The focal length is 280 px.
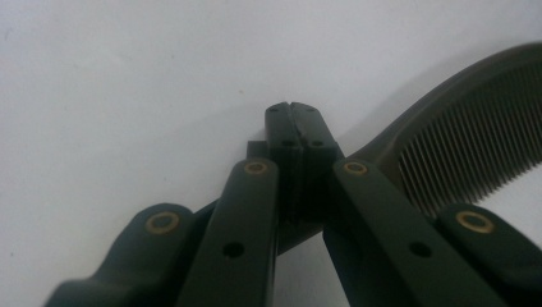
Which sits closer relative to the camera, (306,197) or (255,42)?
(306,197)

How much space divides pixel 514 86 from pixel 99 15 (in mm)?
166

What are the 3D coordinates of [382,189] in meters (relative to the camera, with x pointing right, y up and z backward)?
(0.029, -0.009, -0.071)

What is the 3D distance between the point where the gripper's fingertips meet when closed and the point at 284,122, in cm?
1.5

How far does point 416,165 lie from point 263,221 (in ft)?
0.22

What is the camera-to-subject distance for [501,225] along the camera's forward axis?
6.2 centimetres

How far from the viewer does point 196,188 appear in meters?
0.11

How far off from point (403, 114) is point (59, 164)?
133 mm

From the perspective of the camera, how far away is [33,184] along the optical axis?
101 mm

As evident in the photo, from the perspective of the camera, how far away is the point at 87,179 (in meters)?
0.10

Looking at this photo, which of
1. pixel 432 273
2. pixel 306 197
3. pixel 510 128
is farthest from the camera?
pixel 510 128

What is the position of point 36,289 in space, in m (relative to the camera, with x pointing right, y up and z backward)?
(-0.083, -0.048, -0.097)

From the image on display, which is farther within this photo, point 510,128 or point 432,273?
point 510,128

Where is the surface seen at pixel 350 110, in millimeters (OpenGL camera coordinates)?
(33, 18, -116)

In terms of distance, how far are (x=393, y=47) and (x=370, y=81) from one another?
0.02m

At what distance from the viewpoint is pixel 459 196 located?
103mm

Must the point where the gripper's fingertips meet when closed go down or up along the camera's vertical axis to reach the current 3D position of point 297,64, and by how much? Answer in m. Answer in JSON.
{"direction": "up", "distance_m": 0.032}

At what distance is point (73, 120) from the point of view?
0.342 feet

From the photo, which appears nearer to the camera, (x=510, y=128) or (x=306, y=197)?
(x=306, y=197)

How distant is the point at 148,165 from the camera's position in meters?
0.10

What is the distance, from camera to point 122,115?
10.6cm

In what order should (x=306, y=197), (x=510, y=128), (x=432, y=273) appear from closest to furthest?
(x=432, y=273), (x=306, y=197), (x=510, y=128)

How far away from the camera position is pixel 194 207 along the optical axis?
0.10 m

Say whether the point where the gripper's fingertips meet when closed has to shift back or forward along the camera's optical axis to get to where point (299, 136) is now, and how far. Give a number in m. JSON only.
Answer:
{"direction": "back", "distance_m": 0.020}

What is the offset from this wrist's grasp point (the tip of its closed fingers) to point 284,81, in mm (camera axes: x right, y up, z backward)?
(1, 25, -7)

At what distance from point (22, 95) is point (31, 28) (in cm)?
2.6
